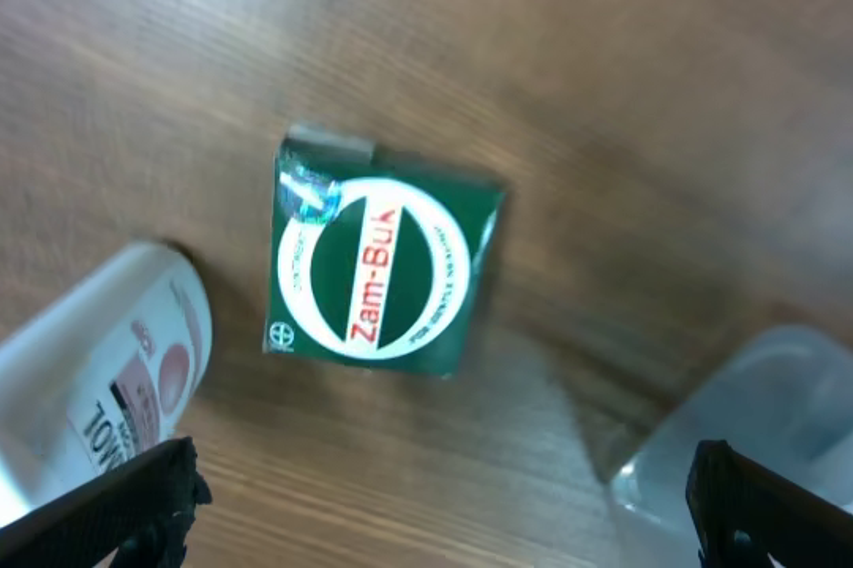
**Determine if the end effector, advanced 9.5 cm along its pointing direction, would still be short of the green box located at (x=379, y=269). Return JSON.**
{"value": false}

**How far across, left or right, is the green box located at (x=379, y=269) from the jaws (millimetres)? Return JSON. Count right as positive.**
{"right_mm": -19}

